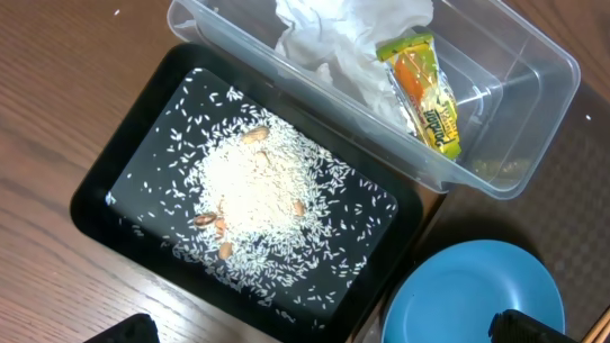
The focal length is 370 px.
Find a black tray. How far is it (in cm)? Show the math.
Position in the image: (106, 224)
Endpoints: (120, 125), (390, 274)
Apparent size = √((390 - 120)² + (274 - 125)²) = 308 px
Real size ≈ 29.8 cm
Depth = focal length × real size / apparent size = 370 × 29.8 / 308 = 35.8 cm
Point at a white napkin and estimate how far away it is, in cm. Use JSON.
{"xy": [333, 35], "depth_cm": 33.5}
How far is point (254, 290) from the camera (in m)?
0.366
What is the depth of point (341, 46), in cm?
33.6
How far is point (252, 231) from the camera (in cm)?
36.0
